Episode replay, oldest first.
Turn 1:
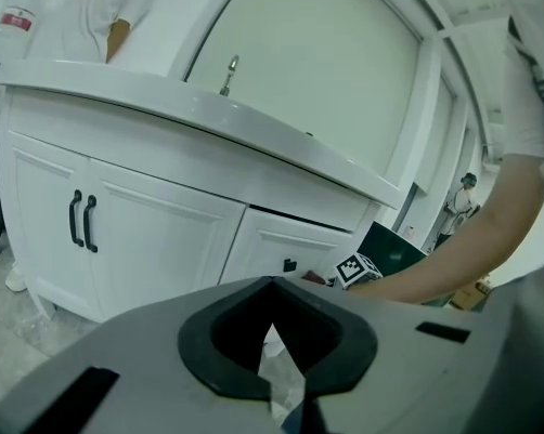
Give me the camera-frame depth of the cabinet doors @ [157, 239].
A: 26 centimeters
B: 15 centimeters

A: 26 centimeters

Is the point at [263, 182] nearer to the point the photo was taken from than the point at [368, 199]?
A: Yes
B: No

A: Yes

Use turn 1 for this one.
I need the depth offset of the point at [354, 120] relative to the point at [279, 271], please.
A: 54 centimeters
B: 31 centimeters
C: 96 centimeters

A: 54 centimeters

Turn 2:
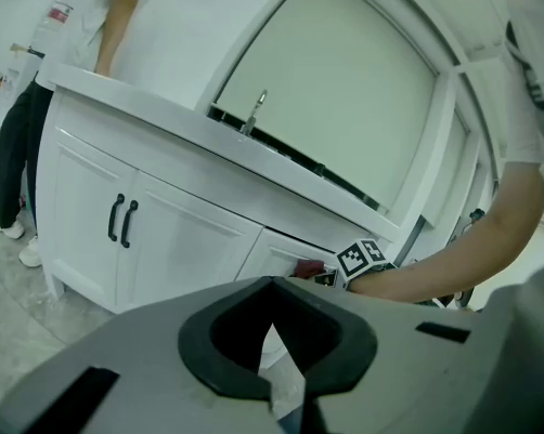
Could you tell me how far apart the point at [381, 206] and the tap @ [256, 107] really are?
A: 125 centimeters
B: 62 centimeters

A: 125 centimeters

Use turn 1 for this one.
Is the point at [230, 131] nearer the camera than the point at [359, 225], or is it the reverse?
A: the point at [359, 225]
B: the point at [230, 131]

B: the point at [230, 131]

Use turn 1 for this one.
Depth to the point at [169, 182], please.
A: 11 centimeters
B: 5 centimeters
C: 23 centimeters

C: 23 centimeters

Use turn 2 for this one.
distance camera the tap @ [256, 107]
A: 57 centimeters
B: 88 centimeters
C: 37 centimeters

A: 57 centimeters

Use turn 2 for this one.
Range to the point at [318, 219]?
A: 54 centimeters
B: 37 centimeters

B: 37 centimeters

